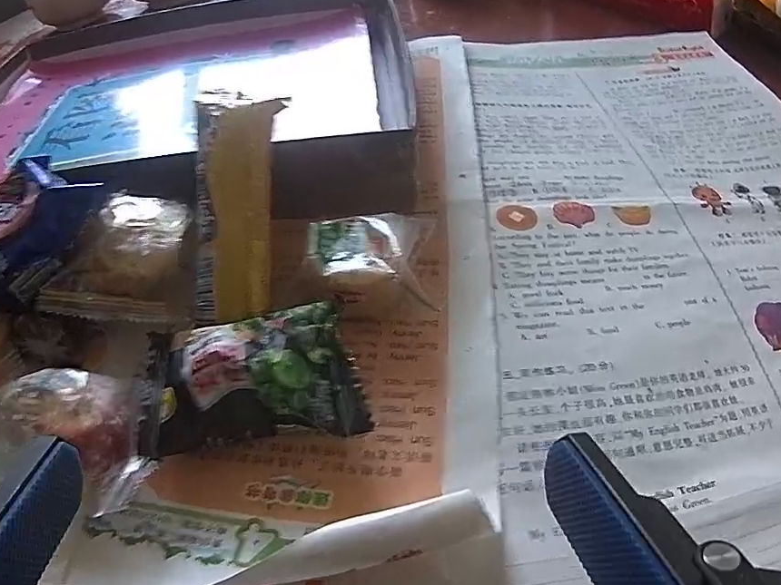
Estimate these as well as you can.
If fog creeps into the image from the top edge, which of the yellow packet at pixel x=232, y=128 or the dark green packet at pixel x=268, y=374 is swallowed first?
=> the yellow packet
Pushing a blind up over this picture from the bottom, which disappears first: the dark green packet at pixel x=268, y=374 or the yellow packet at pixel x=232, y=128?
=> the dark green packet
